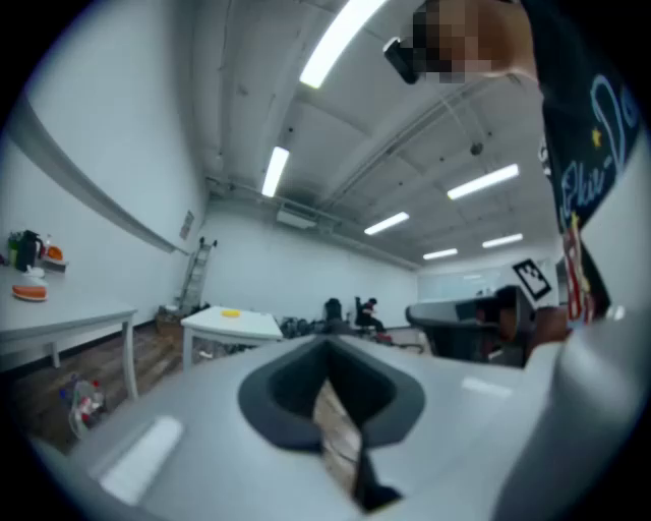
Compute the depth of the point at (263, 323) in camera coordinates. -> About 113 cm.
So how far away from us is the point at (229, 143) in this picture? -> About 207 cm.
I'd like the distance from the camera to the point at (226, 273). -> About 330 cm.
